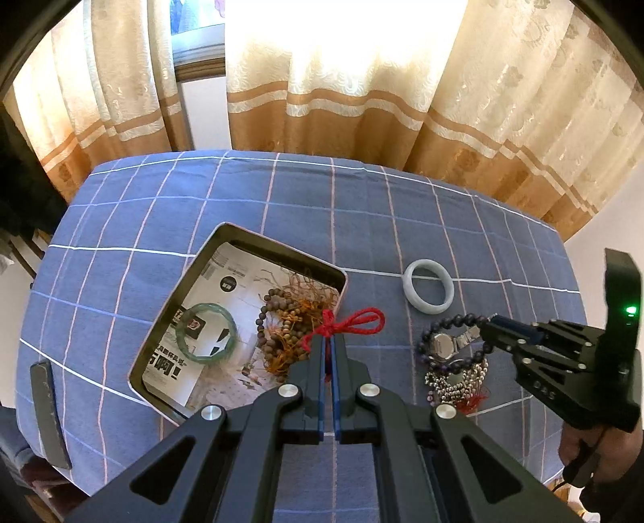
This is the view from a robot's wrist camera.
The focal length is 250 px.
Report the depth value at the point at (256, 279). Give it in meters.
Approximately 0.269 meters

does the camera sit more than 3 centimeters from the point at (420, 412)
Yes

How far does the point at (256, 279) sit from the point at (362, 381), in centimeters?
Approximately 20.7 centimeters

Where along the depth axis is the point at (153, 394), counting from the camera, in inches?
Approximately 7.4 inches

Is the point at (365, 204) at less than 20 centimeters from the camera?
No

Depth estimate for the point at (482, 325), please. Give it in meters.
Approximately 0.194 meters

